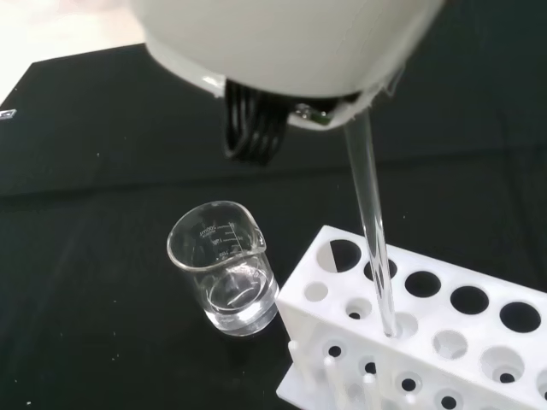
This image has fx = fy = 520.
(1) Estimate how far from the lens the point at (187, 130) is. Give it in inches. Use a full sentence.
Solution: The estimated depth of the point at (187, 130) from the camera is 25.8 in.
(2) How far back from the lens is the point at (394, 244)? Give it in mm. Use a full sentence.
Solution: Seen from the camera, the point at (394, 244) lies at a depth of 464 mm.
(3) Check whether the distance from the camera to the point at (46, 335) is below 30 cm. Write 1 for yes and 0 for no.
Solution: 0
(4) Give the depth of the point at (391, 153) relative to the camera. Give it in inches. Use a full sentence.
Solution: Seen from the camera, the point at (391, 153) lies at a depth of 21.5 in.
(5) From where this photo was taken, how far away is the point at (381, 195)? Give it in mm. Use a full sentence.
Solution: The point at (381, 195) appears at a camera distance of 509 mm.
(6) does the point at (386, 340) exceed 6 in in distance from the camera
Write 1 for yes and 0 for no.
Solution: 1
